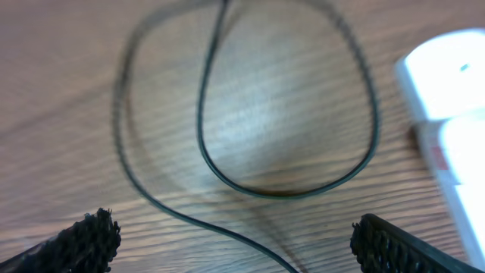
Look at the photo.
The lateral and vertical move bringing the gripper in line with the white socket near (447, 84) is 15.8 cm to the right and 2.9 cm up.
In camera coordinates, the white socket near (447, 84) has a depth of 18.6 cm.
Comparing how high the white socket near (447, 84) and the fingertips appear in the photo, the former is higher.
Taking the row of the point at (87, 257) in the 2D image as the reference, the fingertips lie above it.
